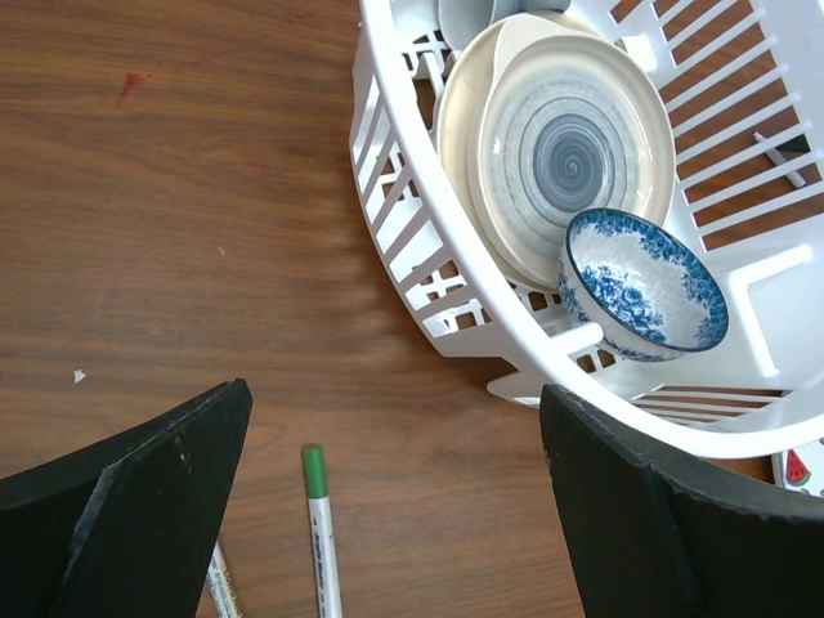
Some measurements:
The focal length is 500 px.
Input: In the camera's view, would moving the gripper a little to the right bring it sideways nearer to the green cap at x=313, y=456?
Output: no
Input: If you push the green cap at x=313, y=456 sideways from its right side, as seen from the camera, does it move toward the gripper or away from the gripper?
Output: away from the gripper
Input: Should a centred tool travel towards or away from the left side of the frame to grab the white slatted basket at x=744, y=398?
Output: away from
